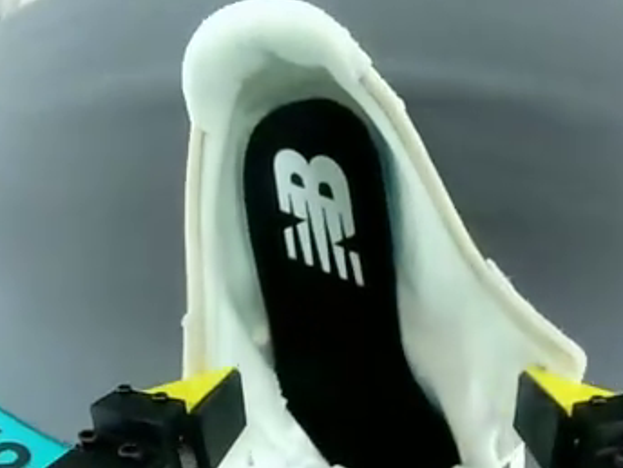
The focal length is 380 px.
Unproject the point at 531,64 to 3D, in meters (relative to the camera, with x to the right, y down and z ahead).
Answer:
(0.121, -0.099, 0.176)

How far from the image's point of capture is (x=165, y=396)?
8.1 centimetres

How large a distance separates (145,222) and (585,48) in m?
0.290

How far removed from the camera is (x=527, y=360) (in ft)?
0.349

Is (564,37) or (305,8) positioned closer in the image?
(305,8)

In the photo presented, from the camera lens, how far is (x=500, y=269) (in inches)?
7.19

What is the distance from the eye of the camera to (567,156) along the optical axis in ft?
0.570

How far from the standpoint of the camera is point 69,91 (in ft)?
0.765

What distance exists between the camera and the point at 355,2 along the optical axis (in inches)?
7.66

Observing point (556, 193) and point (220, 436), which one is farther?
point (556, 193)

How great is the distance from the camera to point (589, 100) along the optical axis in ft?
0.558

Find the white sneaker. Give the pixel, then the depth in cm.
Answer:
(230,95), 11.2 cm

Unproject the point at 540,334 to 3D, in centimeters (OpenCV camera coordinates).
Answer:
(7.1, 3.2, 10.1)

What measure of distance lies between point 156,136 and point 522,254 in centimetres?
22.2

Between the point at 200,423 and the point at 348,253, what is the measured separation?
95mm

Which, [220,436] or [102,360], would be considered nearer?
[220,436]

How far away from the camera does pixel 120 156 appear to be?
0.729 ft

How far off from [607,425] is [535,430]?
0.110 feet
